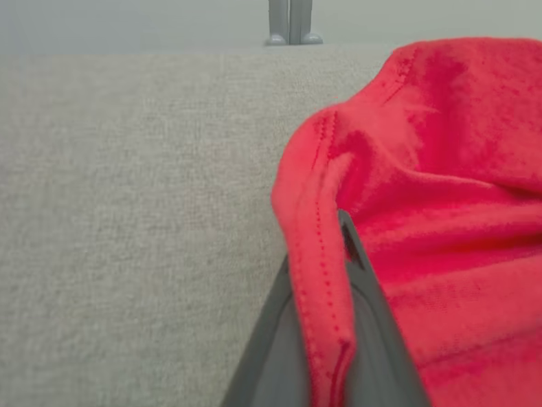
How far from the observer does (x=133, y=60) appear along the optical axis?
0.904 ft

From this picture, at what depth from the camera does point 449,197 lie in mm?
134

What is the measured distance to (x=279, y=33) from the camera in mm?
571

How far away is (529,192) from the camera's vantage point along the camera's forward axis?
134 millimetres

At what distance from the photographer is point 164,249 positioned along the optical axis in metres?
0.151

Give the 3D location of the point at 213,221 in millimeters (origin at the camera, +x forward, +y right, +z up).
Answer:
(160, -26, -8)

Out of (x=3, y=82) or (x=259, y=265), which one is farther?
(x=3, y=82)

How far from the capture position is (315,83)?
243mm

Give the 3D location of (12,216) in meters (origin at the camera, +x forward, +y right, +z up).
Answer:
(0.169, -0.120, -0.006)

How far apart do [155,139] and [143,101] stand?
4.6cm

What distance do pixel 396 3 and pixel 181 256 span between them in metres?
0.603

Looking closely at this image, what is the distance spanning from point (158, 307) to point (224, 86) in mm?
164

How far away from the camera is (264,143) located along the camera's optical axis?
0.196 meters

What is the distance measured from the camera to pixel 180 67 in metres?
0.265

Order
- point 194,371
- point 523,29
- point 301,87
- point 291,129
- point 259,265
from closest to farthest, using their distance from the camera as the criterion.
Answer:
point 194,371
point 259,265
point 291,129
point 301,87
point 523,29

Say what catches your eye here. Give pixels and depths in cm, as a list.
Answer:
- grey post [288, 3]: 53.9 cm
- red garment [494, 172]: 13.8 cm
- grey cushion [82, 240]: 15.7 cm

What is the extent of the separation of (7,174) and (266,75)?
0.169 meters

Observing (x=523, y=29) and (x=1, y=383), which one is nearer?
(x=1, y=383)
